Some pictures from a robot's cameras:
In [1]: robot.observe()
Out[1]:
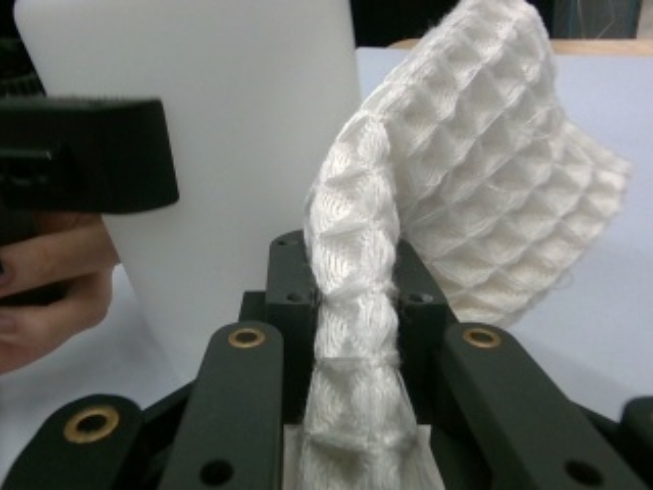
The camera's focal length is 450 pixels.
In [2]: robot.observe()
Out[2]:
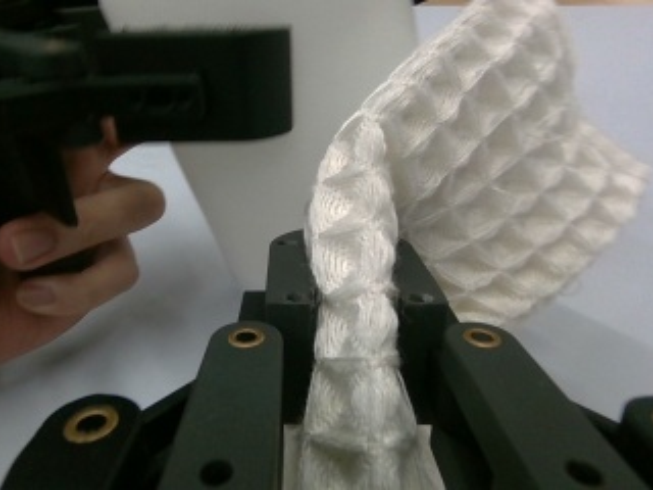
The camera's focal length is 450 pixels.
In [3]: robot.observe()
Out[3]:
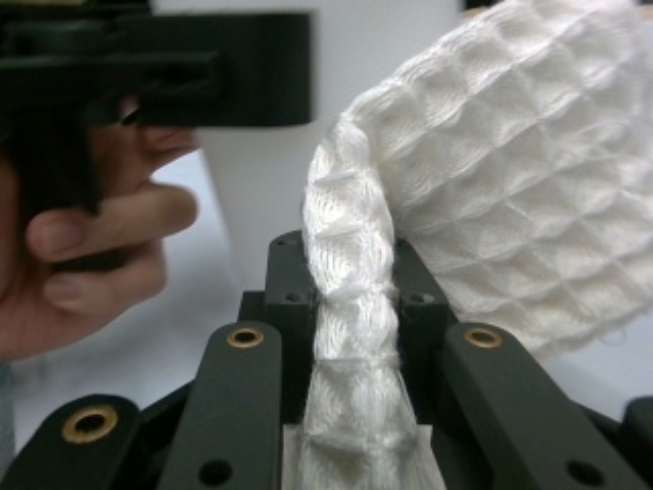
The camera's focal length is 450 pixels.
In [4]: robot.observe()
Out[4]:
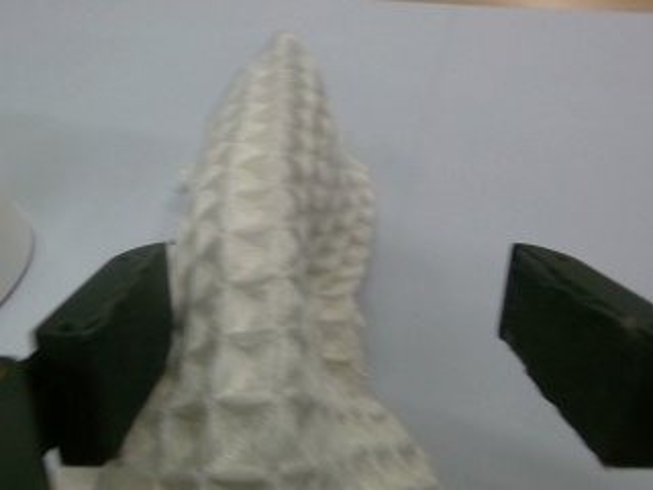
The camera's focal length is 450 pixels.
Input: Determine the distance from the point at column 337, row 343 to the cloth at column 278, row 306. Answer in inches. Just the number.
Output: 1.8
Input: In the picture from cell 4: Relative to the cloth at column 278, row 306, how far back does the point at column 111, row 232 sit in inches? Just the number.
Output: 4.4
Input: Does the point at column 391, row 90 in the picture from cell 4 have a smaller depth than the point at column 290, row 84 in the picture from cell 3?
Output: no
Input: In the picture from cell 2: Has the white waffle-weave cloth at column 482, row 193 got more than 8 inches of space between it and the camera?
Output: no
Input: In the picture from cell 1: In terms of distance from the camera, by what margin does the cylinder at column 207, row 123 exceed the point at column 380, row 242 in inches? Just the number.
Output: 1.3
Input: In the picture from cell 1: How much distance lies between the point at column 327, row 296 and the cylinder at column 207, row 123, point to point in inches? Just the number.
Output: 2.5
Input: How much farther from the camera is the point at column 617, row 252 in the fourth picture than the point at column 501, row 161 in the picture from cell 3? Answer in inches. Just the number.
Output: 2.7
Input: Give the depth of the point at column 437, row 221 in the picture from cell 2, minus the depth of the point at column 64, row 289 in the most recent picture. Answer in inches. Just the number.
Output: -2.3
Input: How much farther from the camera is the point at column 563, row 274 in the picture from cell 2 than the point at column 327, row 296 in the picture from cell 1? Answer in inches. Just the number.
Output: 1.8
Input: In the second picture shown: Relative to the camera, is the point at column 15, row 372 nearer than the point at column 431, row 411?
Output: no
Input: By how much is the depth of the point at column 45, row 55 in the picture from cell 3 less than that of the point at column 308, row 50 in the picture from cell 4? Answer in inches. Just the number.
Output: 7.9
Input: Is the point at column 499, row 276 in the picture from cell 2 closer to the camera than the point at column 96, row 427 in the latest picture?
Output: no
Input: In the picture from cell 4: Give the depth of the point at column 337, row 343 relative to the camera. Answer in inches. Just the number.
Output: 5.0
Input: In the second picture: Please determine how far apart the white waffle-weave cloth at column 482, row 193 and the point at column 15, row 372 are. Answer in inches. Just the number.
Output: 9.2
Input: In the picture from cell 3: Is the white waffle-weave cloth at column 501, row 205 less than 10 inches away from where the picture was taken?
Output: yes
